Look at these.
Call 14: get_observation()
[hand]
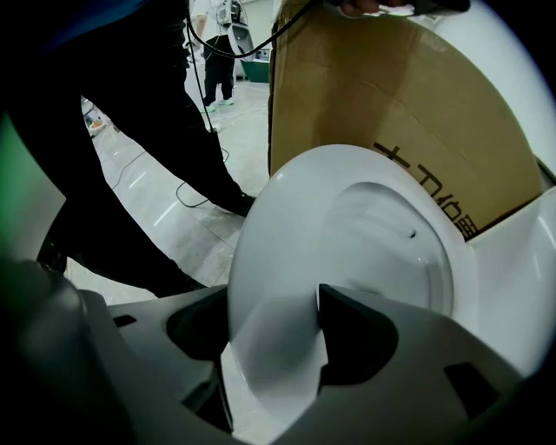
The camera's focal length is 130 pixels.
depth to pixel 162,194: 64.8 cm
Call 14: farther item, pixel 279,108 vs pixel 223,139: pixel 223,139
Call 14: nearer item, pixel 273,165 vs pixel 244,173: pixel 273,165
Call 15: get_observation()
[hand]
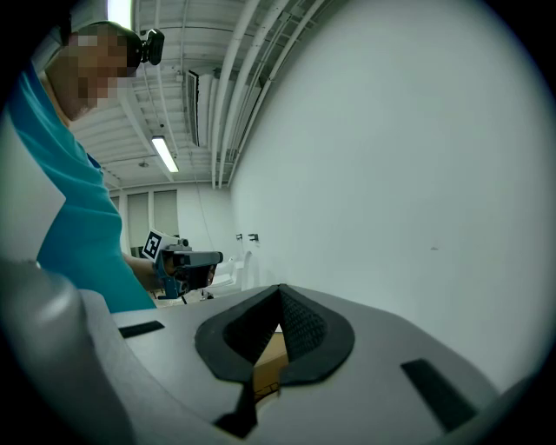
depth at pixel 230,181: 326.6 cm
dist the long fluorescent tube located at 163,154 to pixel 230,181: 175.9 cm
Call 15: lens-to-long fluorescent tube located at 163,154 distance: 164.0 cm
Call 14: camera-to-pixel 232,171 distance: 74.6 cm
